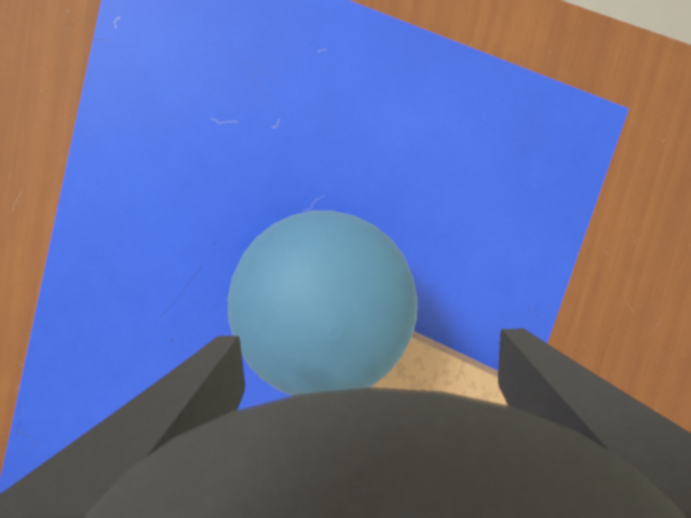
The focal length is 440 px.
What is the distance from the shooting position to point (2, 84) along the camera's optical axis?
0.171 meters

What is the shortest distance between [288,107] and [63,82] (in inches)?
3.53

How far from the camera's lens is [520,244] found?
0.710 feet

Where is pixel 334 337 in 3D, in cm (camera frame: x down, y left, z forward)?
(2.4, 0.3, 13.3)

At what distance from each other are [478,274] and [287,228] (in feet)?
0.360

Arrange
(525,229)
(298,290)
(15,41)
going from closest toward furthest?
1. (298,290)
2. (15,41)
3. (525,229)

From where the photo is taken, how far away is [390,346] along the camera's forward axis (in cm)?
14.4

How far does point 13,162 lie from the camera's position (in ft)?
0.578

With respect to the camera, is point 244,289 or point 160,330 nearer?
point 244,289

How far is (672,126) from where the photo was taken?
22.0 centimetres

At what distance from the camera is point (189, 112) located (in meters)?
0.183

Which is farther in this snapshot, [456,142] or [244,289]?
[456,142]

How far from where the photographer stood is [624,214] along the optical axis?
0.735 feet

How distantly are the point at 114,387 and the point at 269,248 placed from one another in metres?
0.112

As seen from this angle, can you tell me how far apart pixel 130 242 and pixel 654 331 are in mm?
270

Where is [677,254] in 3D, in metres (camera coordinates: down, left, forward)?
(-0.003, -0.177, 0.233)

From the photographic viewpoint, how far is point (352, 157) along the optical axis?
19.6 centimetres
